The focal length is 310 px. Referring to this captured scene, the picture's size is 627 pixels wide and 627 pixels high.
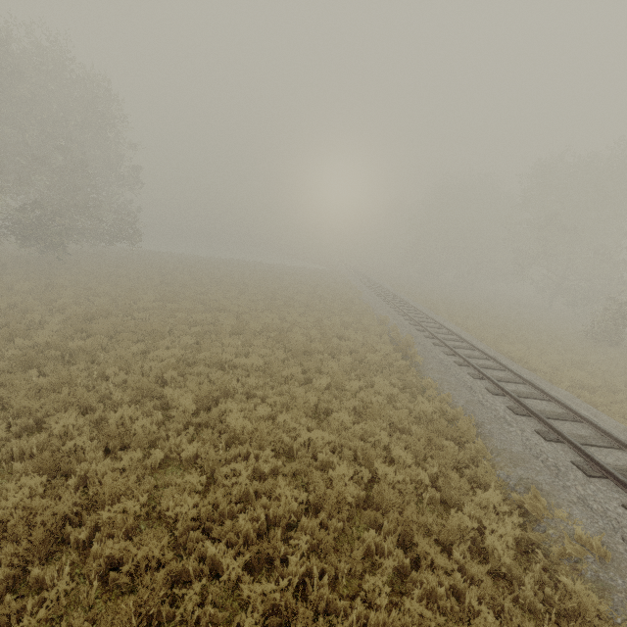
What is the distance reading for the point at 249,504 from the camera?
580 cm

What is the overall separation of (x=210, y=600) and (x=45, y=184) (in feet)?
92.6

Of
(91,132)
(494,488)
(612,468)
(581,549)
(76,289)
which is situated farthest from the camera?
(91,132)

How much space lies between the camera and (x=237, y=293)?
23078mm

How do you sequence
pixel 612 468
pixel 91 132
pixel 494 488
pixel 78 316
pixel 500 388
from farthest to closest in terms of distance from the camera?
pixel 91 132 → pixel 78 316 → pixel 500 388 → pixel 612 468 → pixel 494 488

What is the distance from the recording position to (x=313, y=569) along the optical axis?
445cm

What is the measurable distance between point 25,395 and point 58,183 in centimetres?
2416

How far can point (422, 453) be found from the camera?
7.46m

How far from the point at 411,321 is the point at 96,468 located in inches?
684

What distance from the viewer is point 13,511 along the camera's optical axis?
4.46 metres

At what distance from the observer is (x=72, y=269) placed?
23188 millimetres

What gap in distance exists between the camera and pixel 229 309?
60.6ft

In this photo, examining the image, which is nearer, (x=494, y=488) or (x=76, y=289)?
(x=494, y=488)

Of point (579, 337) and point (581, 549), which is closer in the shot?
point (581, 549)

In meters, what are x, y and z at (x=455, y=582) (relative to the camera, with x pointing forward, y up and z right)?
(4.63, -3.97, 2.09)

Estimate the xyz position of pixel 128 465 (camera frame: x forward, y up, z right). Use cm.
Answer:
(611, -297, -360)

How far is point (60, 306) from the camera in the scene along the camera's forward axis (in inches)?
572

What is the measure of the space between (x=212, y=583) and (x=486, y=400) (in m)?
8.97

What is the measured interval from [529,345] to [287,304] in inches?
592

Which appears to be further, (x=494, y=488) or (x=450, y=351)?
(x=450, y=351)

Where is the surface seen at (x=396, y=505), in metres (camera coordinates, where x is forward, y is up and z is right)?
(5.64, -3.45, 1.49)

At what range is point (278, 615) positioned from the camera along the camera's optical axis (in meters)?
4.12

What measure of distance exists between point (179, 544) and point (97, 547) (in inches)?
43.8
